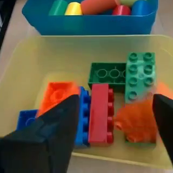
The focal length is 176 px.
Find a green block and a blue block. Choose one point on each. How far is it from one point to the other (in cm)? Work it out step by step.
Green block: pixel (139, 75), depth ~ 18.5 cm
Blue block: pixel (83, 113), depth ~ 18.5 cm
Difference in the image plane ~ 7.1 cm
Depth difference = 18.5 - 18.5 = 0.0 cm
Distance = sqrt(difference in the image plane**2 + depth difference**2) = sqrt(7.1**2 + 0.0**2) = 7.1 cm
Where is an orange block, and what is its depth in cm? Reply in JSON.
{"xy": [139, 121], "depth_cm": 16.6}
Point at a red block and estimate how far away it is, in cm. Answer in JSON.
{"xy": [99, 113], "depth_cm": 18.1}
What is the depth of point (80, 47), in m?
0.23
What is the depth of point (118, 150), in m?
0.19
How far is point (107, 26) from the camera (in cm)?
22.5
